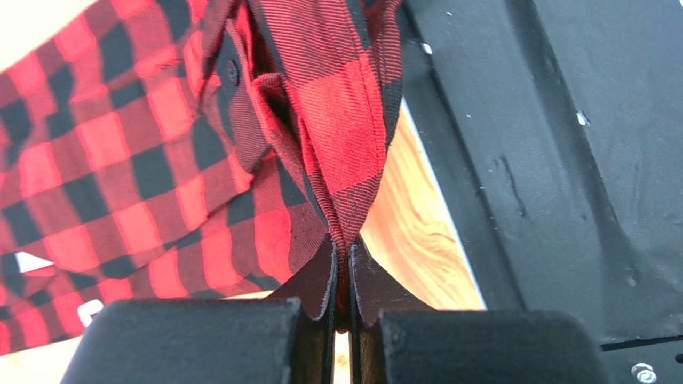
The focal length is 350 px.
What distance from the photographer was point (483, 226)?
22.1 centimetres

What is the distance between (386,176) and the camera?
23.7 cm

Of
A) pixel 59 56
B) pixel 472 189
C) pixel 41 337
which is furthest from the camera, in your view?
pixel 41 337

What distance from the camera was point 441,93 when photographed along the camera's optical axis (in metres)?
0.22

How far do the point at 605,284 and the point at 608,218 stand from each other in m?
0.04

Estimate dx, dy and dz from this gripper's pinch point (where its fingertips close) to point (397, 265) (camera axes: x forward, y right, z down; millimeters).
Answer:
(95, 37, 30)

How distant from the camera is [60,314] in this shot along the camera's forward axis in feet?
1.18

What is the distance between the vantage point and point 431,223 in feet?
0.76

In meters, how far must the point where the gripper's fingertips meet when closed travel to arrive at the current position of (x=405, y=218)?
0.10

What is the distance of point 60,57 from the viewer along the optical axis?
306 millimetres

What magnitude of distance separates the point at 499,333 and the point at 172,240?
0.31m

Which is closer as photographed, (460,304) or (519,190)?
(519,190)

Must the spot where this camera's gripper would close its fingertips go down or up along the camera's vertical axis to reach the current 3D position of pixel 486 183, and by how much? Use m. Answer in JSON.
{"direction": "up", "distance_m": 0.026}

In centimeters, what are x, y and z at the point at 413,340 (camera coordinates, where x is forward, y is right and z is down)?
(3.2, 0.6, 1.3)

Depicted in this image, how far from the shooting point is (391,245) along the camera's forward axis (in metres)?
0.24

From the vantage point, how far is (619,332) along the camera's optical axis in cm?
20.1

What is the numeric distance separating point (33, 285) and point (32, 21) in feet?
0.85

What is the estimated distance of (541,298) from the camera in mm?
214

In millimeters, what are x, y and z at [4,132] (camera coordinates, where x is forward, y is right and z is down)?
(337, -336, -62)

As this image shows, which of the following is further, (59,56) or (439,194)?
(59,56)

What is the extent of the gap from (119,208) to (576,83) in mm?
353

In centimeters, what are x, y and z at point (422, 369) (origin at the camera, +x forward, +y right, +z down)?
(3.0, 0.7, 1.5)

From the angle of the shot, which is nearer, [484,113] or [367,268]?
[367,268]

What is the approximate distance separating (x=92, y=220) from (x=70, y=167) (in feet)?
0.17

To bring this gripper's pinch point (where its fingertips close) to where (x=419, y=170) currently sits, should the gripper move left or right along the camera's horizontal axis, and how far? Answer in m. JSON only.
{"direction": "right", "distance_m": 0.049}

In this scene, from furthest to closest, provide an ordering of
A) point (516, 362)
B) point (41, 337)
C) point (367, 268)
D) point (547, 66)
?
point (41, 337) > point (547, 66) > point (367, 268) > point (516, 362)
